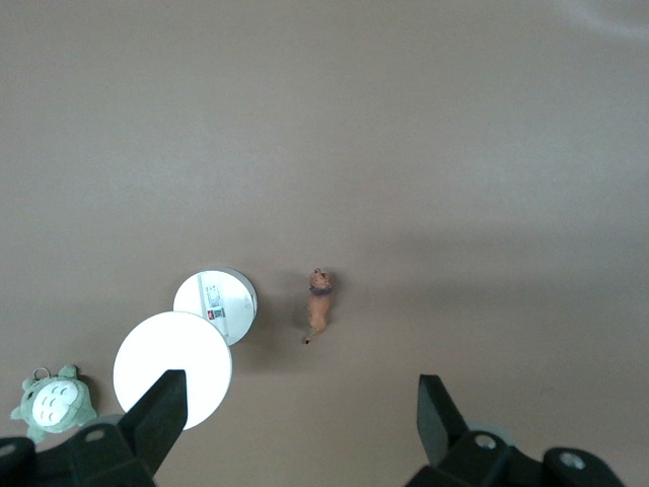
The distance between the lens and the small green-white plush seen at (50,403) is 56 cm.
In camera coordinates, the spot at (293,398) has a depth of 63 cm.
The z-distance from the camera to the spot at (372,437) is 64 cm.
The distance from the camera to the spot at (310,91) is 58 cm.
